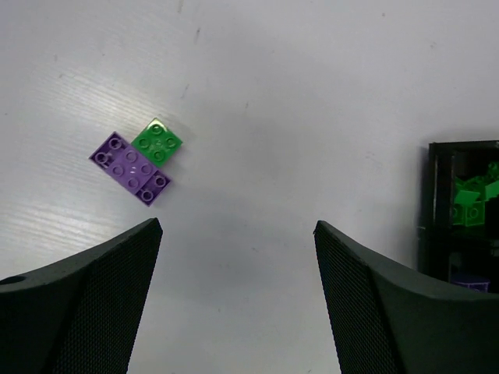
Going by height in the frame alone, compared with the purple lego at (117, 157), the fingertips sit lower.
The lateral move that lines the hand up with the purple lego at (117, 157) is 0.106 m to the left.
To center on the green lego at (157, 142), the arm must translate left.
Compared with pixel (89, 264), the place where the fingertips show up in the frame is higher.
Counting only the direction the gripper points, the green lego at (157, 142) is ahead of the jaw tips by 0.117 m.
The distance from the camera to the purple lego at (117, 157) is 0.257 m.
